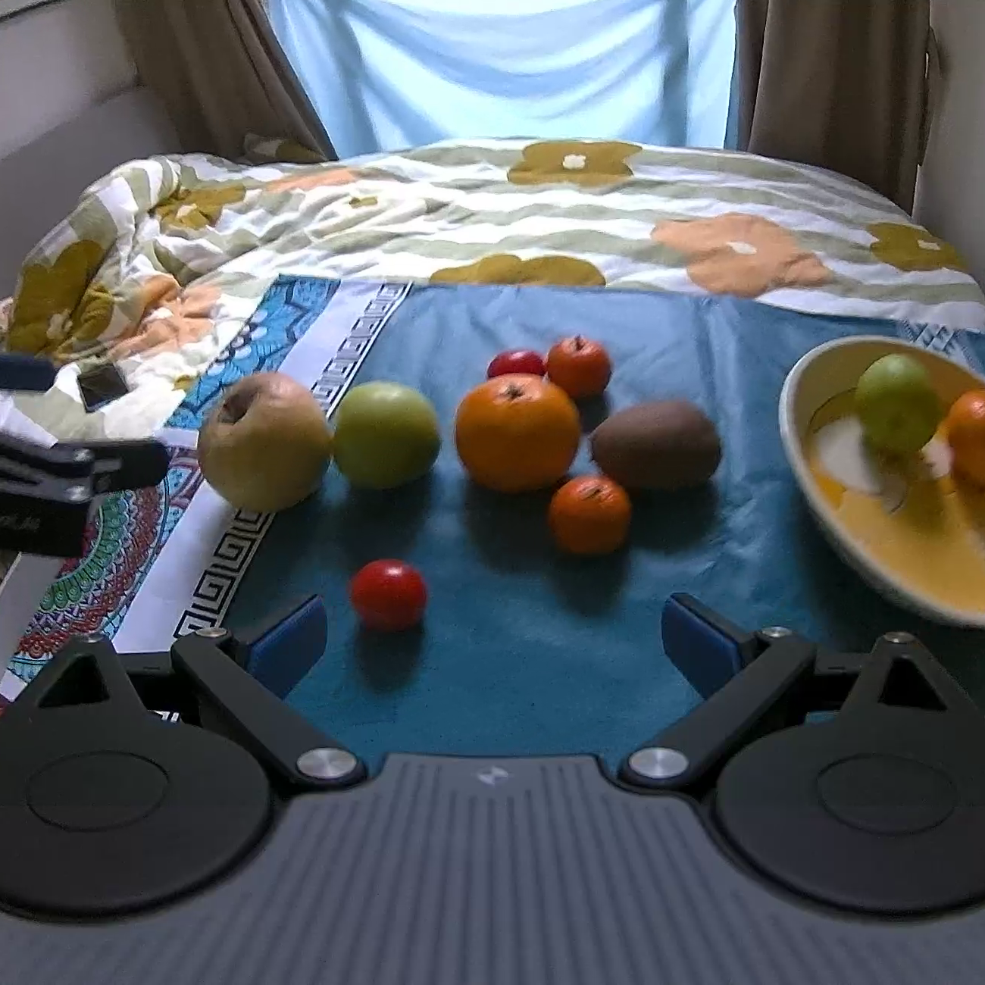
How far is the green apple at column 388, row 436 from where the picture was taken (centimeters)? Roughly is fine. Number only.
27
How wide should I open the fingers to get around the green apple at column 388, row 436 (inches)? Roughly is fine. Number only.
2
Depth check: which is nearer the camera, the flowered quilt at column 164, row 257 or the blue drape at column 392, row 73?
flowered quilt
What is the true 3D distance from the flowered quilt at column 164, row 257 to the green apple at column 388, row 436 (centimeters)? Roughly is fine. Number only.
98
